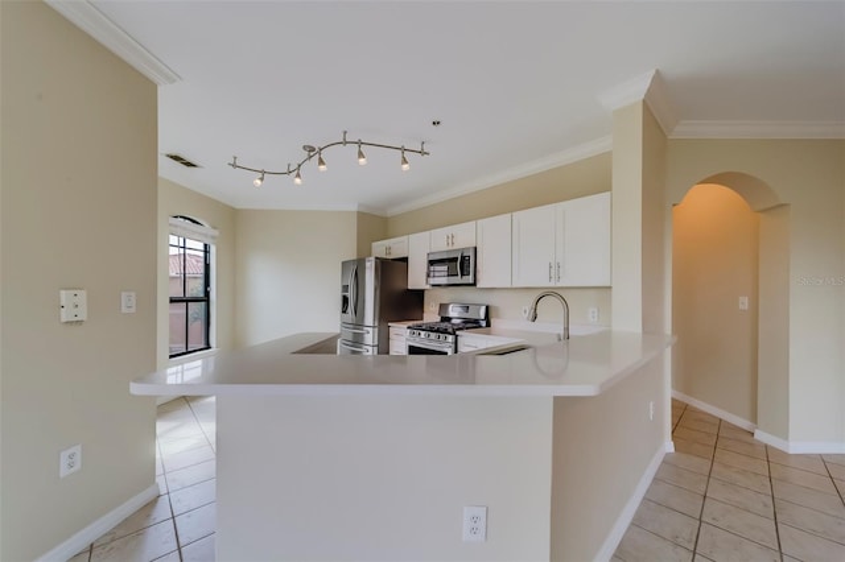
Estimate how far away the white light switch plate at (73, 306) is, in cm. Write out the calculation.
Edge pixels: (73, 289), (73, 322)
Real size ≈ 15.4 cm
Size in the image = 322 - 289 = 33 px
Focal length ≈ 350 px
Depth = focal length * real size / size in the image = 350 * 15.4 / 33 = 163.3 cm
